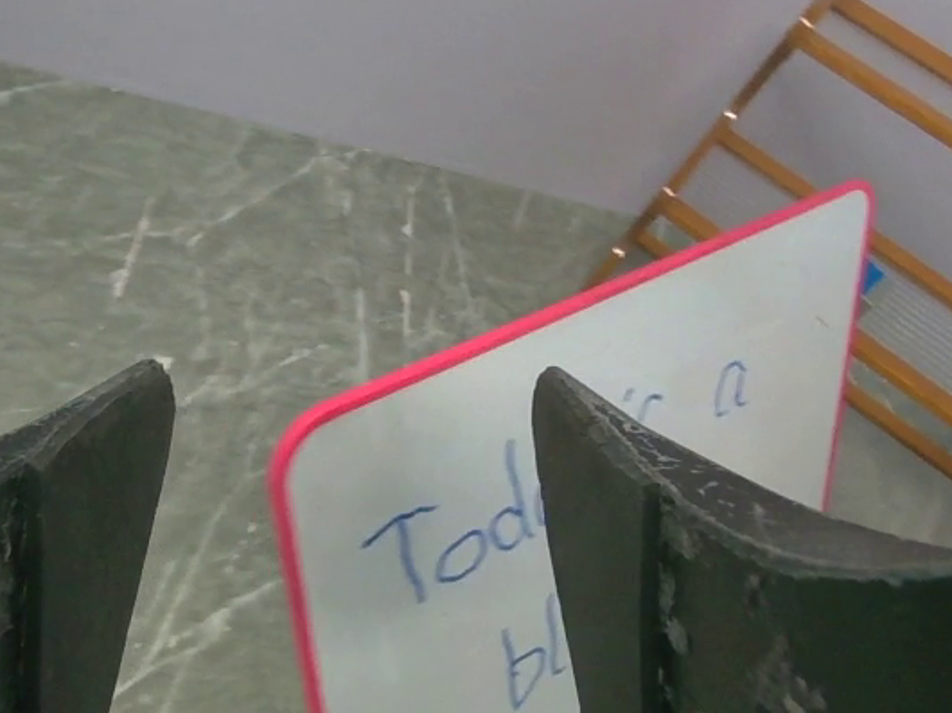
How far ahead along the tool axis is the whiteboard located at 706,340 from the TCP?
1) 67 cm
2) 32 cm
3) 16 cm

3

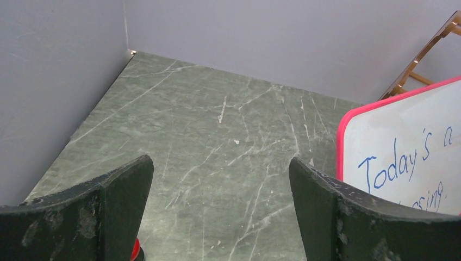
How far ahead along the tool axis is the whiteboard located at 399,137 from the TCP?
1) 4 cm
2) 6 cm
3) 2 cm
4) 10 cm

4

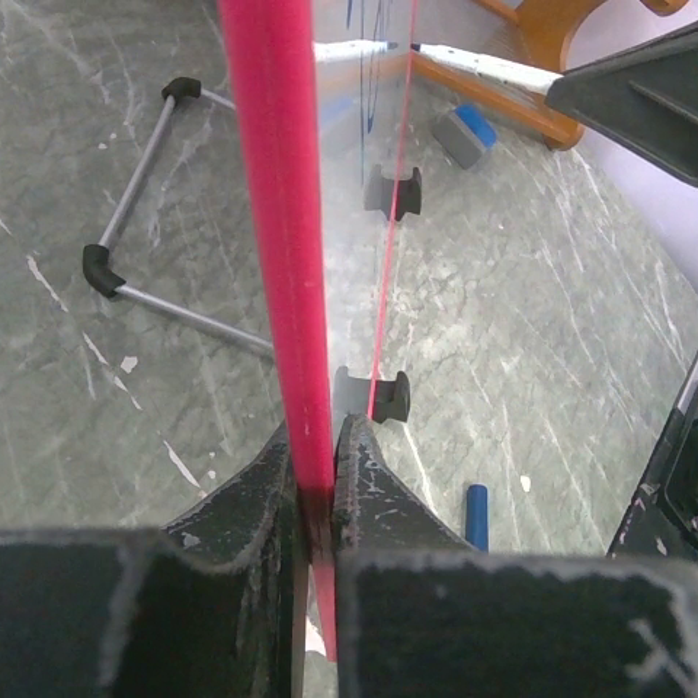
How far ahead along the tool axis is the marker located at 495,69 from the TCP?
1) 12 cm
2) 21 cm

2

